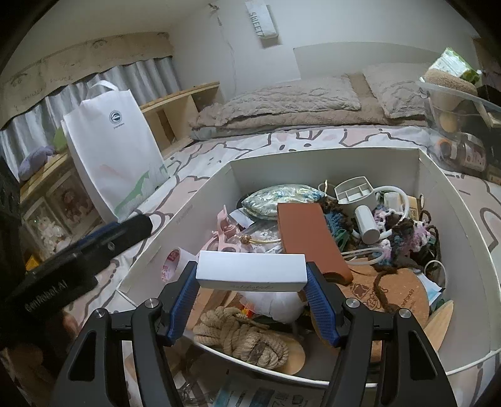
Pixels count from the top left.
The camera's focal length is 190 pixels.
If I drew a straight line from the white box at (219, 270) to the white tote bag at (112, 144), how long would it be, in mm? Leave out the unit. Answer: 528
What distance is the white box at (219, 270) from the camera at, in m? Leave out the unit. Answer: 0.104
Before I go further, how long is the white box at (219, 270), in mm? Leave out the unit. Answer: 63
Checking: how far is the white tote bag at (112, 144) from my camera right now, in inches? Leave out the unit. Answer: 15.9
